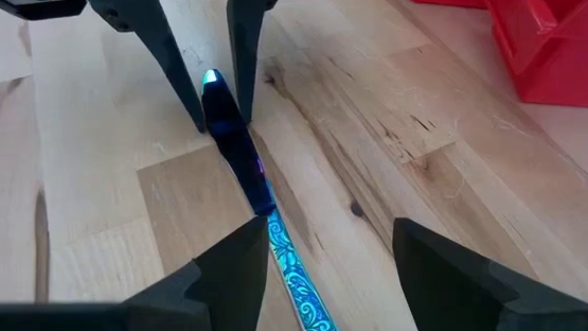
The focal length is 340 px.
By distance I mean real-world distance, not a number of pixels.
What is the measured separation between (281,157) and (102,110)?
0.112 meters

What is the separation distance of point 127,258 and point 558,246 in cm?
20.3

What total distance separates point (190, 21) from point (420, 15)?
179 mm

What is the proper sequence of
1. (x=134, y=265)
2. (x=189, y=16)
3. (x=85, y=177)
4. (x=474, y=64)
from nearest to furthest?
(x=134, y=265) → (x=85, y=177) → (x=474, y=64) → (x=189, y=16)

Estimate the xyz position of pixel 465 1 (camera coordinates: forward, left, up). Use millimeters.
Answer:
(276, -139, 132)

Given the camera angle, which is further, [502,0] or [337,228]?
[502,0]

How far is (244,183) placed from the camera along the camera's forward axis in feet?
0.578

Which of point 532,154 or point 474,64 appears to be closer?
point 532,154

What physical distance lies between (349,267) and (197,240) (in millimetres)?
71

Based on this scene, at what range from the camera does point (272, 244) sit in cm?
15.8

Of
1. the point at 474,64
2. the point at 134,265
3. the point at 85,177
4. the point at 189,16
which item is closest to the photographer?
the point at 134,265

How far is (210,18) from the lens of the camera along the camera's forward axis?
0.865ft

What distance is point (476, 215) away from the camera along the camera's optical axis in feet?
0.559

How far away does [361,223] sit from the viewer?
0.547ft

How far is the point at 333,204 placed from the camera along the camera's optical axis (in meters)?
0.172

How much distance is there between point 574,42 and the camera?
0.569 feet

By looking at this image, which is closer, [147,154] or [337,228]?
[337,228]

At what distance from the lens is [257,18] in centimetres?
17.7

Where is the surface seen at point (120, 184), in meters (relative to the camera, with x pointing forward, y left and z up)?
(0.177, 0.089, -0.010)

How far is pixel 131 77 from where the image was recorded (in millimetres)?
223

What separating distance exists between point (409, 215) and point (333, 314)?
0.062m

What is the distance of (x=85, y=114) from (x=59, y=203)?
0.197ft

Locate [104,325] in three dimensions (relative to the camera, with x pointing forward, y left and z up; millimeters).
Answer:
(34, 19, -16)
